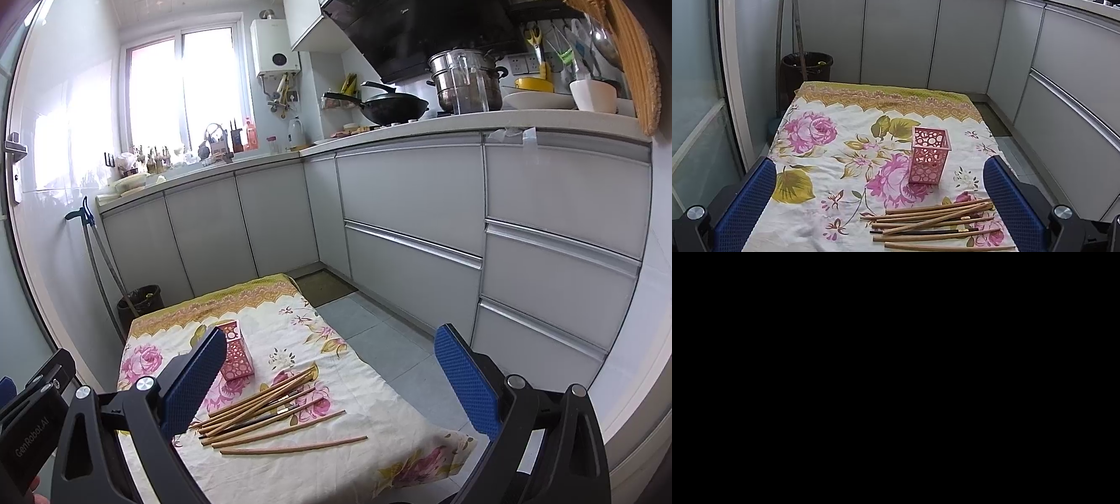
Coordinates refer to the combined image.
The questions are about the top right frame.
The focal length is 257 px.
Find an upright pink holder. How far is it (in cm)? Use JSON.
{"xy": [929, 155], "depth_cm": 47.8}
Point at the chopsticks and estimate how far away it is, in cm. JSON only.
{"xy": [939, 225], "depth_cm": 40.5}
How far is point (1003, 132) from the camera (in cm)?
127.5
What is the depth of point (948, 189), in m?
0.497
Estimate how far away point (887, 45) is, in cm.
138.7
